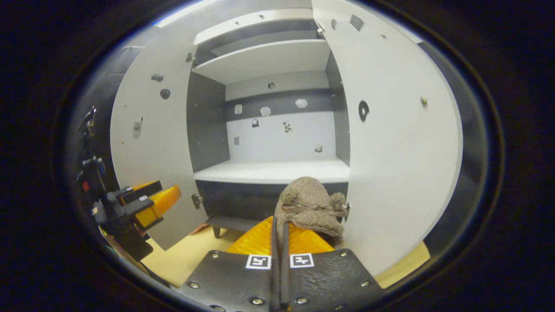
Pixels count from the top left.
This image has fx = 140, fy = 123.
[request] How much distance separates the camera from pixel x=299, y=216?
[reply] approx. 12.7 centimeters
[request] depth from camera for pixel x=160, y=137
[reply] approx. 27.0 centimeters
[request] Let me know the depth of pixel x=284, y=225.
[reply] approx. 12.2 centimeters
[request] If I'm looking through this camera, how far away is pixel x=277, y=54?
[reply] approx. 36.2 centimeters
